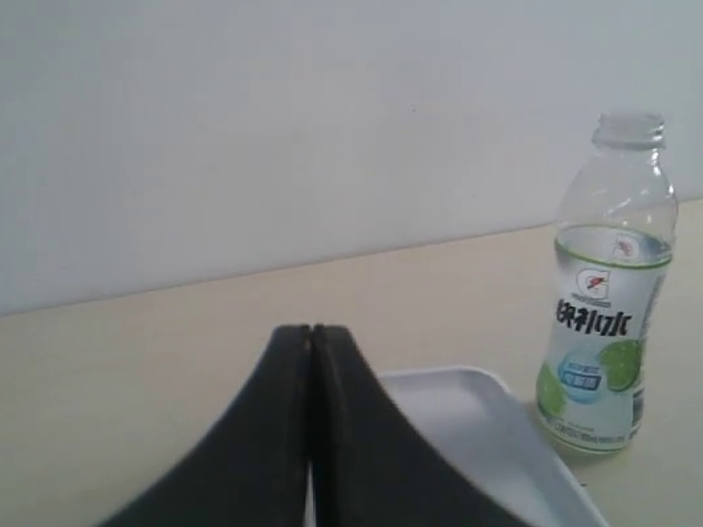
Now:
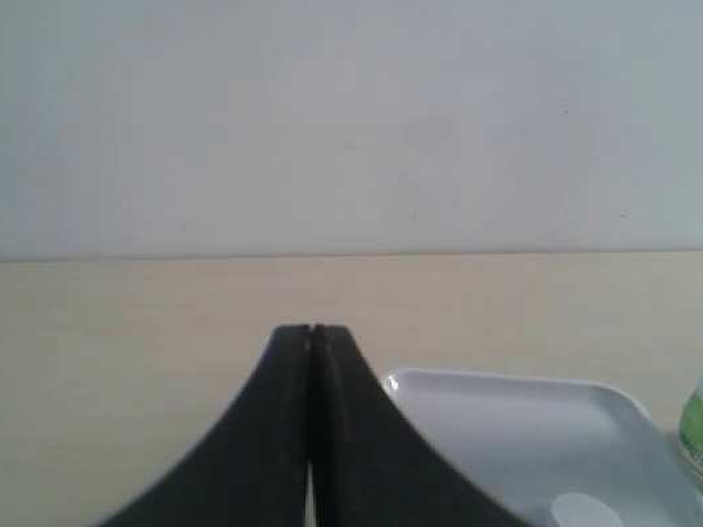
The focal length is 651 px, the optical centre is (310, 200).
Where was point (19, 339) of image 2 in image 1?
out of view
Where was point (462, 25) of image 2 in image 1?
[307, 41]
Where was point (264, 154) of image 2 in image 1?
[126, 185]
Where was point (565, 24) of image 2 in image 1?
[402, 33]
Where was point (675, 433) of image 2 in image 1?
[533, 403]
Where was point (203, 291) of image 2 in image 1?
[74, 334]
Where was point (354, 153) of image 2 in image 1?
[219, 174]
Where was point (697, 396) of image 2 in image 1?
[546, 365]
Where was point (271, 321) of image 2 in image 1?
[148, 355]
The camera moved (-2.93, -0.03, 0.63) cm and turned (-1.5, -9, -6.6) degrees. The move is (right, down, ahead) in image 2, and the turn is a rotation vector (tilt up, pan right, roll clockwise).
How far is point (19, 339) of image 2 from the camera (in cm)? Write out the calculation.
Same point in image 1: out of view, so can't triangulate
Depth: about 54.2 cm
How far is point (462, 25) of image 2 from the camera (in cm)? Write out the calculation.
Same point in image 1: (307, 41)
Lens distortion: small
With the camera's turn undone = (307, 41) rotated by (1.5, 9, 6.6) degrees = (430, 27)
Disparity in x = 430 - 462 = -32 px
Pixels from centre = 430 - 310 = 120 px
Depth = (focal length * move right - pixels from centre * move ahead) / disparity = (651 * (-2.93) - 120 * 0.63) / (-32) = (-1907.43 - 75.6) / (-32) = -1983.03 / (-32) = 62.0 cm
